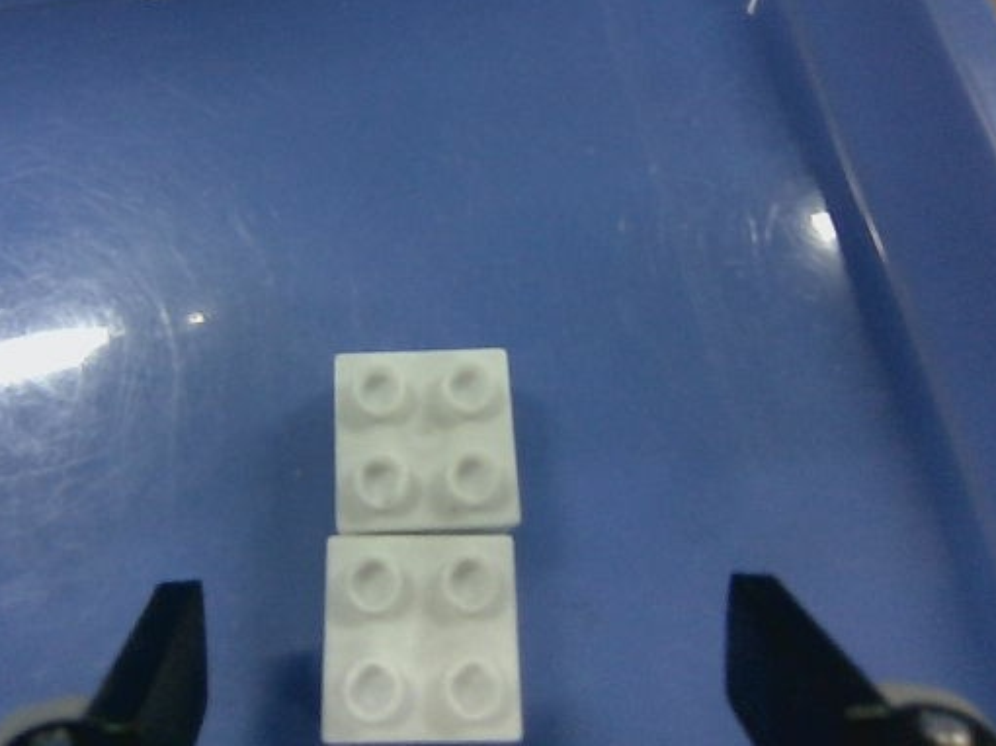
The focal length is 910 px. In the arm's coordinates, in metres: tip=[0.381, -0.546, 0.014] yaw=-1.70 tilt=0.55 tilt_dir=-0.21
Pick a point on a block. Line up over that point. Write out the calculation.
Block: at (422, 663)
Where the gripper would land: (461, 604)
Gap right in the image ≈ -0.008 m
Gap up in the image ≈ -0.010 m
Image right, in the arm's axes = (cos(yaw), sin(yaw)) = (cos(-1.70), sin(-1.70)) = (-0.129, -0.992)
Image up, in the arm's axes = (-sin(yaw), cos(yaw)) = (0.992, -0.129)
Move = gap right × image right + gap up × image up = -0.008 × (-0.129, -0.992) + (-0.010) × (0.992, -0.129) = (-0.009, 0.009) m
Target = tip + move = (0.381, -0.546) + (-0.009, 0.009) = (0.372, -0.537) m
Distance to move = √((-0.009)² + 0.009²) = 0.013 m
Lined up to begin with (within 0.02 m)? 0.013 < 0.02, so yes
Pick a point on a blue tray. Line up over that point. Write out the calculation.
Blue tray: at (166, 112)
Where the gripper would land: (461, 604)
Gap right in the image ≈ -0.062 m
Gap up in the image ≈ 0.109 m
Image right, in the arm's axes = (cos(yaw), sin(yaw)) = (cos(-1.70), sin(-1.70)) = (-0.129, -0.992)
Image up, in the arm's axes = (-sin(yaw), cos(yaw)) = (0.992, -0.129)
Move = gap right × image right + gap up × image up = -0.062 × (-0.129, -0.992) + 0.109 × (0.992, -0.129) = (0.116, 0.047) m
Target = tip + move = (0.381, -0.546) + (0.116, 0.047) = (0.497, -0.499) m
Distance to move = √(0.116² + 0.047²) = 0.125 m
Lined up to begin with (within 0.02 m)? 0.125 ≥ 0.02, so no
